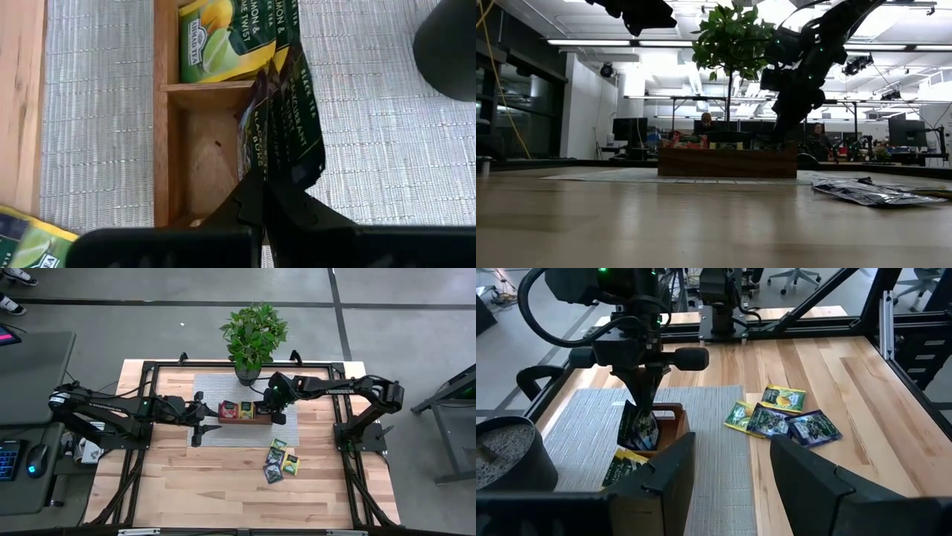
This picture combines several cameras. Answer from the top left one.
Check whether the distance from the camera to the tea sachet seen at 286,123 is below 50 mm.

no

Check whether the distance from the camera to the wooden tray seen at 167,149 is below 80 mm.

no

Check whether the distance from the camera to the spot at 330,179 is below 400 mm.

yes

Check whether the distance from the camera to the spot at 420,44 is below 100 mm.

no

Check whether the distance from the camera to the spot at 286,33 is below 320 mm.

yes

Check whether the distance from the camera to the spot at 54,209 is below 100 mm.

no

